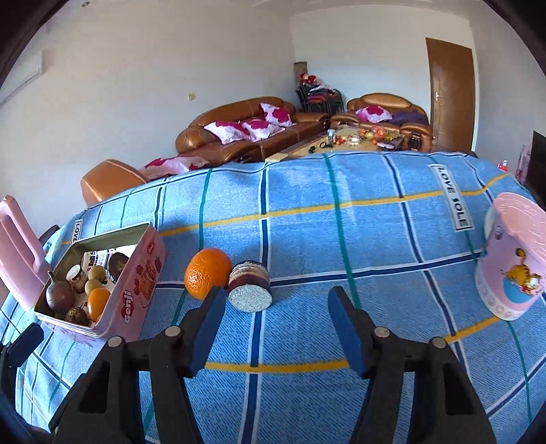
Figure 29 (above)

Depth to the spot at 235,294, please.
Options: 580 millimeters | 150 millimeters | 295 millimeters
150 millimeters

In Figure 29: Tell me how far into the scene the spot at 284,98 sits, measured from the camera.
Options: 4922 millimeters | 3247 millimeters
3247 millimeters

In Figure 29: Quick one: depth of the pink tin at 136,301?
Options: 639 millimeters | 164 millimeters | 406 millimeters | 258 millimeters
164 millimeters

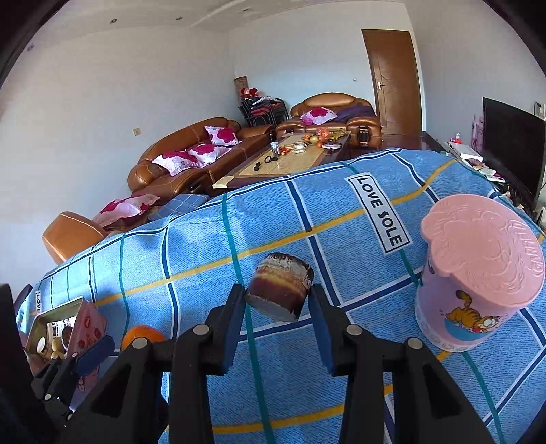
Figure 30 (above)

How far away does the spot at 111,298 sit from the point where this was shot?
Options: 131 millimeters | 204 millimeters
204 millimeters

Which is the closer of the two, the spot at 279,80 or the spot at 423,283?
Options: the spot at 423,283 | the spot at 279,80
the spot at 423,283

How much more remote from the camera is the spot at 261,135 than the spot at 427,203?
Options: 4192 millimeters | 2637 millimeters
2637 millimeters

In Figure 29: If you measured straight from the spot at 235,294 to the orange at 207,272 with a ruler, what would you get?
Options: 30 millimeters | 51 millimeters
30 millimeters

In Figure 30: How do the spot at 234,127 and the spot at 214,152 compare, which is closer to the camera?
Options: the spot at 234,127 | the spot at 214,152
the spot at 214,152

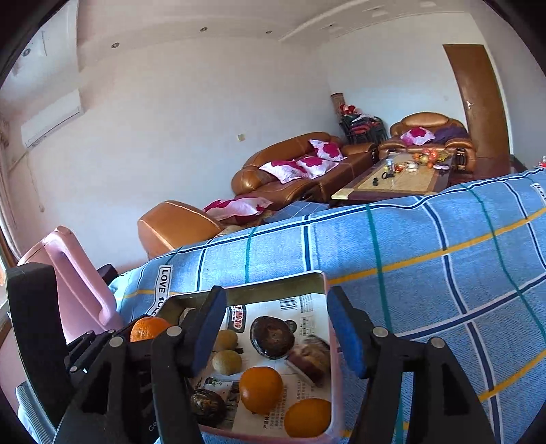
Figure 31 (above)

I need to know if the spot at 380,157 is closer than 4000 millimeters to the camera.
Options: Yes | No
Yes

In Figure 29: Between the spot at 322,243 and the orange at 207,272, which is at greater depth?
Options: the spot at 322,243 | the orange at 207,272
the spot at 322,243

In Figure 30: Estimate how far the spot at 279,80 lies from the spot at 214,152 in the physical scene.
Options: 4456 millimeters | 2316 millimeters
2316 millimeters

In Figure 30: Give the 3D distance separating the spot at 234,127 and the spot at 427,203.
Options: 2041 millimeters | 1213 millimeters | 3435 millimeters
3435 millimeters

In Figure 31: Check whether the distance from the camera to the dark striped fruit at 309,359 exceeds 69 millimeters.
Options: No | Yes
Yes

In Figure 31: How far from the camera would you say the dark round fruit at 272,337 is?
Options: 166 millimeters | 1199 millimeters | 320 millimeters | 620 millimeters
166 millimeters

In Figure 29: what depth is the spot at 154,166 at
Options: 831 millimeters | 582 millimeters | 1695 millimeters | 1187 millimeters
1187 millimeters

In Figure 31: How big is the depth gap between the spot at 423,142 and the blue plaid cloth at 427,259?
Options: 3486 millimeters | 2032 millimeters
2032 millimeters

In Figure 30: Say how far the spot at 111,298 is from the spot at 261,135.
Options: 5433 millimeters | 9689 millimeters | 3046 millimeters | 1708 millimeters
3046 millimeters

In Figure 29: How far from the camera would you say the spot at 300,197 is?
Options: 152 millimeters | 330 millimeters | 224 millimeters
224 millimeters

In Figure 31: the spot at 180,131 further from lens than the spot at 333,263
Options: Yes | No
Yes

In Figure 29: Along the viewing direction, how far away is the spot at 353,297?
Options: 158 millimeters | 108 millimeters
158 millimeters

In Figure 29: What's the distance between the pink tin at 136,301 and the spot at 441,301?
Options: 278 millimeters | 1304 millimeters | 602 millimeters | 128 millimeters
278 millimeters

